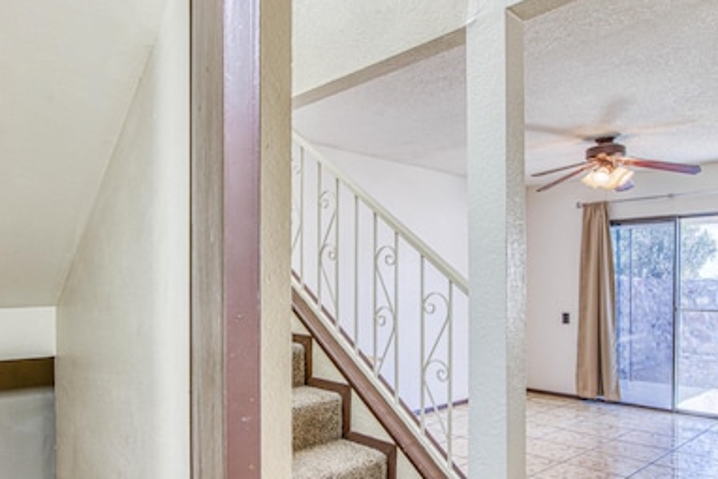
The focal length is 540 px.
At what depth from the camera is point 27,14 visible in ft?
4.16

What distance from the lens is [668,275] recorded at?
5.28 m

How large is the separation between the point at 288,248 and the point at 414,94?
8.05 feet

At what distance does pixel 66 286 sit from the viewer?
83.4 inches

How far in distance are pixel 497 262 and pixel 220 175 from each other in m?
1.27

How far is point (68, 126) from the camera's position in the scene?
156 centimetres

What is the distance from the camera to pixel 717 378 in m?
4.94

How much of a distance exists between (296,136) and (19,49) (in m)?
2.00

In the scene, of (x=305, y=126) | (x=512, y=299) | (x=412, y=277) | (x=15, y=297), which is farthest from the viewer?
(x=412, y=277)

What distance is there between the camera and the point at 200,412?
31.0 inches

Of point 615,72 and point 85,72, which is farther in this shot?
point 615,72

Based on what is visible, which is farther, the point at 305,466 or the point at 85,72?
the point at 305,466

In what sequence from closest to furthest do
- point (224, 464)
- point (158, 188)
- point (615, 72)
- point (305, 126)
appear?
point (224, 464) → point (158, 188) → point (615, 72) → point (305, 126)

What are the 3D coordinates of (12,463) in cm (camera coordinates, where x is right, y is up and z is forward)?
(-203, -131, 297)

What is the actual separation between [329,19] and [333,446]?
71.1 inches

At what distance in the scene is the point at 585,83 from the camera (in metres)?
3.11

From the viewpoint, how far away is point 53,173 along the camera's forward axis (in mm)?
1669

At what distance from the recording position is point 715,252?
503 centimetres

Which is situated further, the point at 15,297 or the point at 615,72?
the point at 615,72

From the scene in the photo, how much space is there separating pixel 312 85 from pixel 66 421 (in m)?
1.78

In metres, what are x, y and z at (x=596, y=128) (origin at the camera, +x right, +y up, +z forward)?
(1.67, 0.76, 3.99)

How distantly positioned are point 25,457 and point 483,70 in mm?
3234

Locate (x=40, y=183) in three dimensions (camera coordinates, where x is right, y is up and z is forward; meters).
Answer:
(-1.00, 0.17, 1.68)
